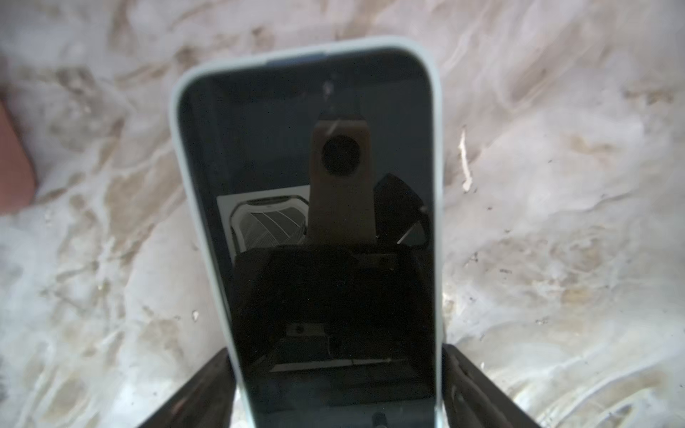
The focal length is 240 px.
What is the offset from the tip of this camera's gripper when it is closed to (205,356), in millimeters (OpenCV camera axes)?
(-53, -1, 4)

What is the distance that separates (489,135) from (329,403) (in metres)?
0.10

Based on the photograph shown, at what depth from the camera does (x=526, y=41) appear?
0.07 metres

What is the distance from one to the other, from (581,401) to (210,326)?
15.8 centimetres

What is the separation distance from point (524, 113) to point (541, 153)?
0.01 meters

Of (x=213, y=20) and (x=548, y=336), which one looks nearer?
(x=213, y=20)

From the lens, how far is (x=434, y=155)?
7.8 cm

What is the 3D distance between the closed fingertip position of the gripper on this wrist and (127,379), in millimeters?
88

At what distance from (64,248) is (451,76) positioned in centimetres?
14.3

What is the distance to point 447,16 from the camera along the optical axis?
0.229 ft

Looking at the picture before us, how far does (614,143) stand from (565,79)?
2.6 cm

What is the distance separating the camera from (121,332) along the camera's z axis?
9.5 cm

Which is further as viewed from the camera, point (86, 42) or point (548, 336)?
point (548, 336)

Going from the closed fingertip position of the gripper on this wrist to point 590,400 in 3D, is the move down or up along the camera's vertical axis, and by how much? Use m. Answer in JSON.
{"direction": "down", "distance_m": 0.019}

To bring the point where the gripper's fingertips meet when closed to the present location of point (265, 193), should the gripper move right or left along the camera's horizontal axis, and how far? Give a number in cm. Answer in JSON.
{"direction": "left", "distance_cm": 2.3}

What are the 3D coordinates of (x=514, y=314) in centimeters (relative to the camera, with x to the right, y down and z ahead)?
(6.8, 3.2, 9.3)

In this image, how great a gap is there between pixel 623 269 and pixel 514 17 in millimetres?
91

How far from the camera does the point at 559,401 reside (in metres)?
0.10

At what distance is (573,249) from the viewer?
0.284 feet

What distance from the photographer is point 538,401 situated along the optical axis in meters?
0.10

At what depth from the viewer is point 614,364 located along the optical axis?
98 millimetres

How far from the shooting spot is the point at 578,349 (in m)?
0.10

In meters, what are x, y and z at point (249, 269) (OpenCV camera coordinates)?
(-0.030, 0.014, 0.083)

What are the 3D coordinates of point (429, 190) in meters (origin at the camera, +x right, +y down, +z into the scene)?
(0.030, -0.011, 0.079)

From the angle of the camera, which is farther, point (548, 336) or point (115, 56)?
point (548, 336)
